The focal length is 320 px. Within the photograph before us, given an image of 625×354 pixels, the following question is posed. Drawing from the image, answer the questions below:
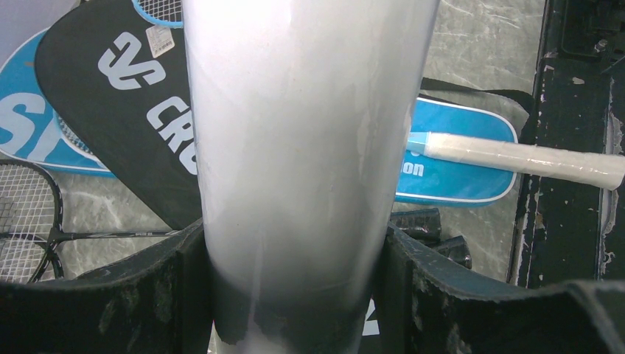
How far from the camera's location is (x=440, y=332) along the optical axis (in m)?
0.064

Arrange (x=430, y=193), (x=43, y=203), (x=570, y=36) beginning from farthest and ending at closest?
(x=43, y=203)
(x=570, y=36)
(x=430, y=193)

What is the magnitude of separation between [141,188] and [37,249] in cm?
14.4

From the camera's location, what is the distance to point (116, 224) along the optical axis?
1.219 feet

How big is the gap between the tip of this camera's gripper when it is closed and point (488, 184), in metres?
0.232

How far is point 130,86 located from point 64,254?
0.219 m

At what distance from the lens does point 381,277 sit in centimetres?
11.3

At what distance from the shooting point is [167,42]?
43.0 cm

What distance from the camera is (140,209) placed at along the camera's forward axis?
1.225ft

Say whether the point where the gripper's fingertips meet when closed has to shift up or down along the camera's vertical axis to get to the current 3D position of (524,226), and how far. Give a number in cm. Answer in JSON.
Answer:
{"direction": "down", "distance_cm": 2.7}

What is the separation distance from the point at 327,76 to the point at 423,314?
5.7cm

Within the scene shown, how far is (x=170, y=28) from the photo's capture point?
434mm

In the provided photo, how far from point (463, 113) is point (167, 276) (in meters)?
0.327

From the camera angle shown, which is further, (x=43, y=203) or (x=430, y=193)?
(x=43, y=203)

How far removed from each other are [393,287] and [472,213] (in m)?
0.251

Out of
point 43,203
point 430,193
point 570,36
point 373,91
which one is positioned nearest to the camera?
point 373,91

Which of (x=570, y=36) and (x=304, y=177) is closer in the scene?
(x=304, y=177)

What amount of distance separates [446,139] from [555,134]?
0.124 meters

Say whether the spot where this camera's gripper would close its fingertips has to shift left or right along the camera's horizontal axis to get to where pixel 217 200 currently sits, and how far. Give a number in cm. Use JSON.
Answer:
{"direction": "left", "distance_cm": 1.8}

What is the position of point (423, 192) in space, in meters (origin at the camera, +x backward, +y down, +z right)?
(-0.313, 0.013, 0.110)

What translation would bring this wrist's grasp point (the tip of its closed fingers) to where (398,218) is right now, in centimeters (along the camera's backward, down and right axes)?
(-14.9, 2.0, 8.7)

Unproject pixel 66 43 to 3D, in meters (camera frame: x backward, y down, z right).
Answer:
(-0.433, -0.186, -0.338)

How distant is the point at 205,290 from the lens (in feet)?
0.363

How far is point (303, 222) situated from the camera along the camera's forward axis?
80mm

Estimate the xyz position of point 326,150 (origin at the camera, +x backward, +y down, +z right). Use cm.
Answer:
(-7.1, -0.6, 0.3)

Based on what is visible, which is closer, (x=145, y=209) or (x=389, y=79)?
(x=389, y=79)

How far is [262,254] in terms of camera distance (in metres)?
0.085
